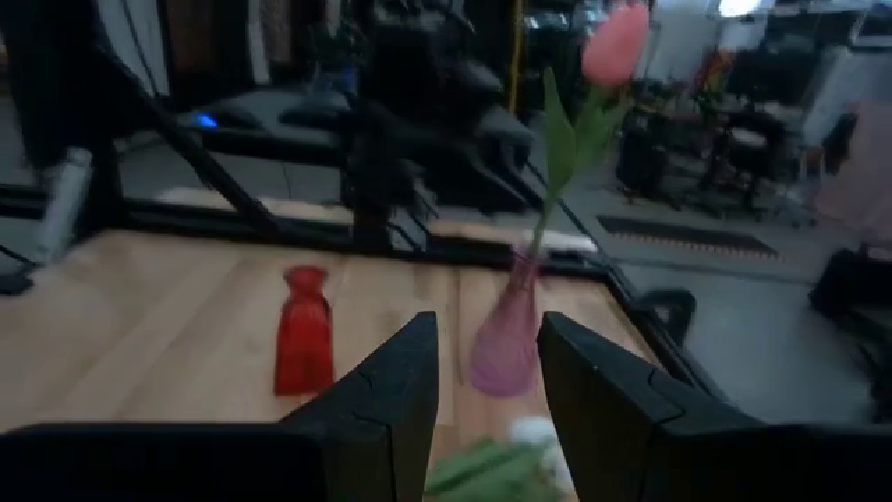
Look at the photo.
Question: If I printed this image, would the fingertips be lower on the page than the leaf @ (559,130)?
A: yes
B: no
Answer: A: yes

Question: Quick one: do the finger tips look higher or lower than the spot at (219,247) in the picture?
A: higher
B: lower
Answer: B: lower

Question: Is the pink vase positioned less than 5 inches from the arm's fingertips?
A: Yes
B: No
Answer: B: No

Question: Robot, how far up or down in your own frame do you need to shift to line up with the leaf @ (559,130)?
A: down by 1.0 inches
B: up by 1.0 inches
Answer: B: up by 1.0 inches

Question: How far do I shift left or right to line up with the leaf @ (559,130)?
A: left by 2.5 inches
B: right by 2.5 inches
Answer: B: right by 2.5 inches

